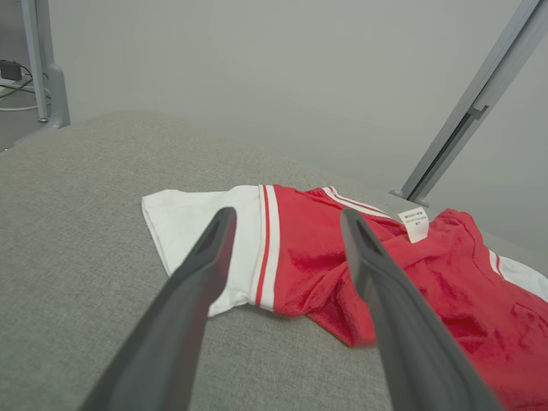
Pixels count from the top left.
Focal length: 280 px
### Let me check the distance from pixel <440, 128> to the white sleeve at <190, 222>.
~60.3 cm

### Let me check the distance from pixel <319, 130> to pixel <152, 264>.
~55.2 cm

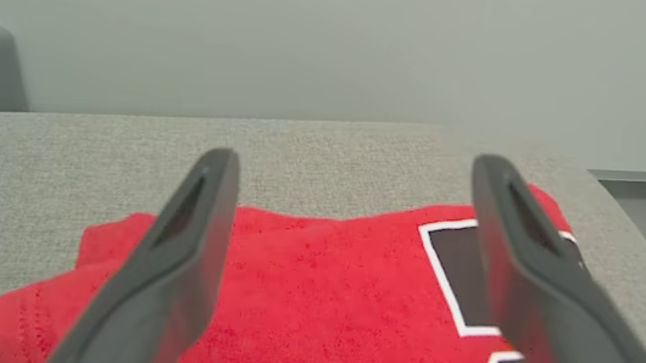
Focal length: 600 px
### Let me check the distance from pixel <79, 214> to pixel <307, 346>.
~14.9 cm

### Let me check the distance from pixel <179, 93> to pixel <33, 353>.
~50.0 cm

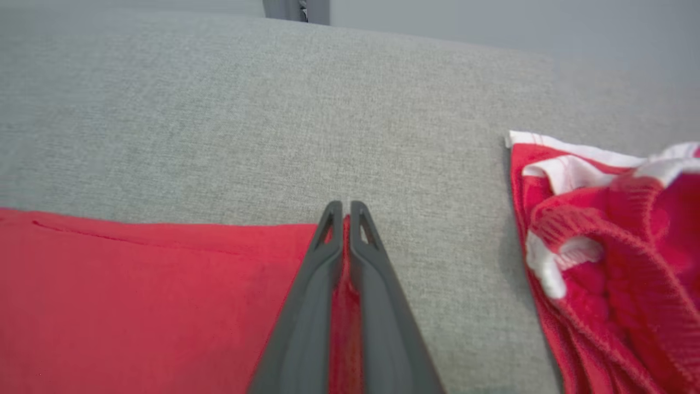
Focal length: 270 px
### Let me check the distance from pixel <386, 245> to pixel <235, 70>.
~15.2 cm

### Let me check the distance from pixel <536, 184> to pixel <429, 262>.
~7.1 cm

